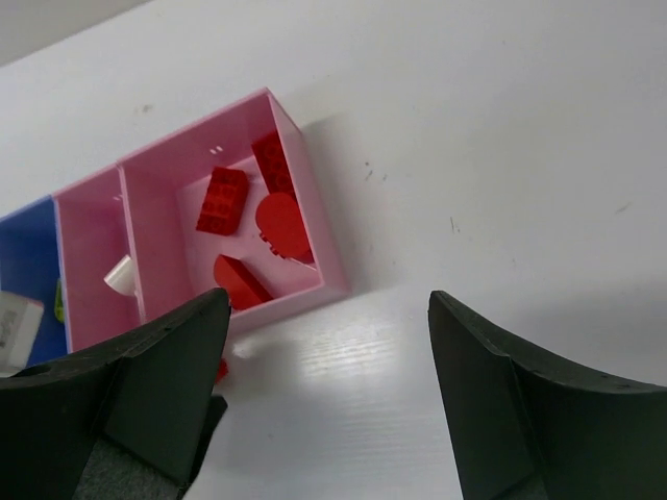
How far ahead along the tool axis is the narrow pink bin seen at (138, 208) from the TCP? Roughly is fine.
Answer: 7 in along the approach axis.
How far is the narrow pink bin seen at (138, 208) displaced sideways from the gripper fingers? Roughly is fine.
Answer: Roughly 7 in left for the narrow pink bin seen at (138, 208).
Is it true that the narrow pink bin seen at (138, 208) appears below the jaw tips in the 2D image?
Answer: No.
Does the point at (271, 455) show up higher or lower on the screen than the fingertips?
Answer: The point at (271, 455) is lower in the photo.
